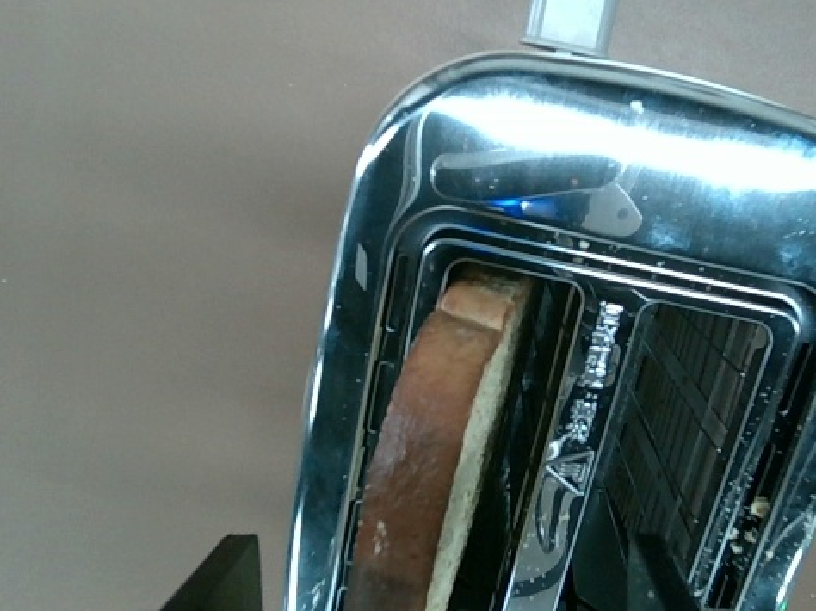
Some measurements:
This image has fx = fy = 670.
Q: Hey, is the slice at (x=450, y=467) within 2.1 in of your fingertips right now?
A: yes
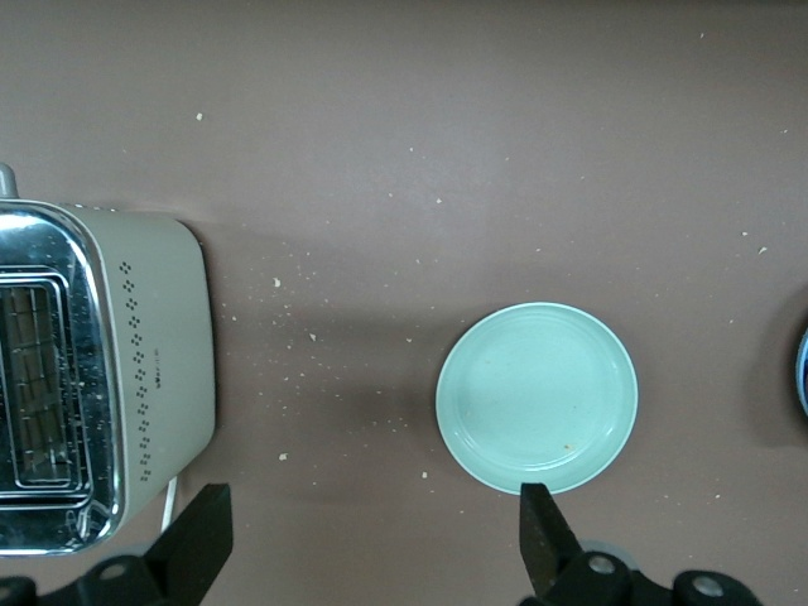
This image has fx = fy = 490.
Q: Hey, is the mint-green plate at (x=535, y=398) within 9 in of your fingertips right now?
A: no
